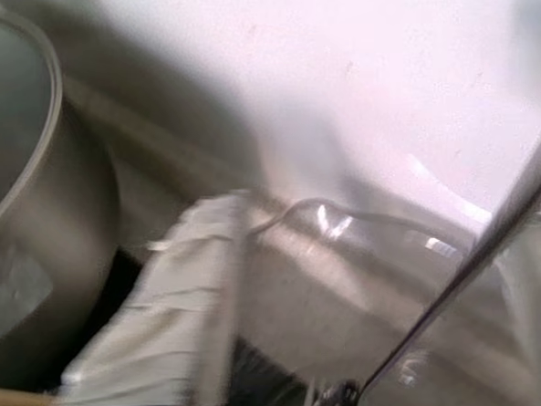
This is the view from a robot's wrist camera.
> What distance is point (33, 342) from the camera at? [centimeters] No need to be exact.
Around 30 centimetres.
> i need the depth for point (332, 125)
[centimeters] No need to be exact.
Around 26 centimetres.
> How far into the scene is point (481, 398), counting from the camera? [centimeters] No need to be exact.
Around 28 centimetres.
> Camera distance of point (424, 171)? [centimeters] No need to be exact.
Around 24 centimetres.
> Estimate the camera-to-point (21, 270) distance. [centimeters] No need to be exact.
Around 28 centimetres.
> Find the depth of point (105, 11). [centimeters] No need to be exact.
Around 33 centimetres.
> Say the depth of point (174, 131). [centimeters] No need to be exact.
Around 37 centimetres.
